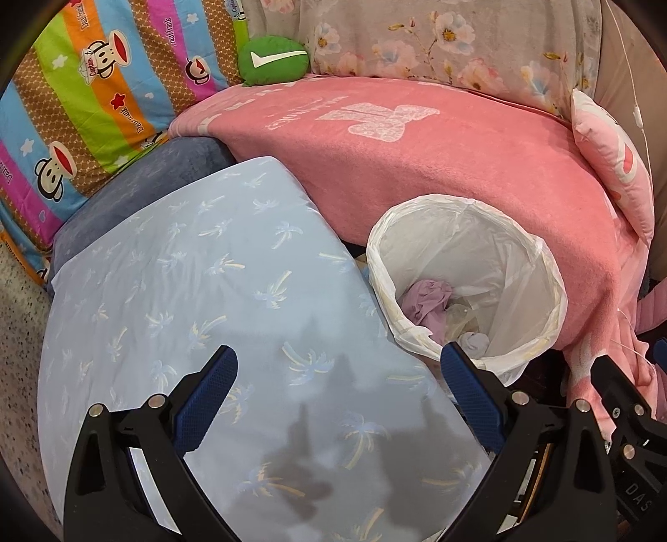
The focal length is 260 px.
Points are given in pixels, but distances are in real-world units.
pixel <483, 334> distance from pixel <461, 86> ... 89.2 centimeters
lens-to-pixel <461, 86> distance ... 69.5 centimeters
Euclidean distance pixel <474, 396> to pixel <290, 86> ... 111.0 centimeters
